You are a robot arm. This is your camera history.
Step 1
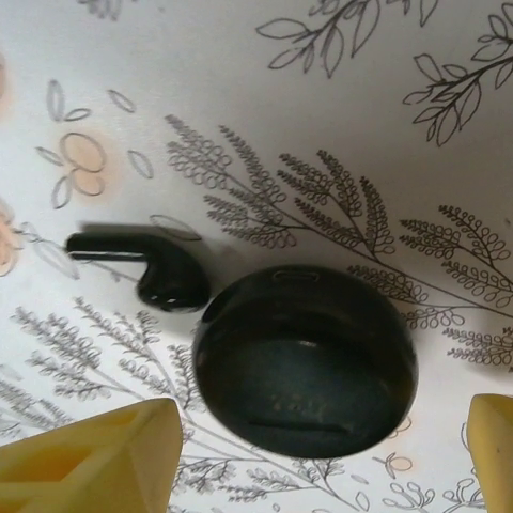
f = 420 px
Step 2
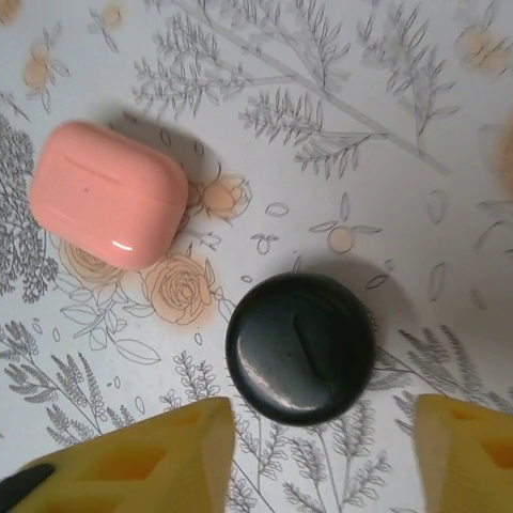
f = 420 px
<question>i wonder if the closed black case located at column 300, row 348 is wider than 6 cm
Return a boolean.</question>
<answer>False</answer>
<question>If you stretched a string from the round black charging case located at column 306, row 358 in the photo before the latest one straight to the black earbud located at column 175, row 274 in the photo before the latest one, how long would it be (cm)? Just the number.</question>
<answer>3.4</answer>
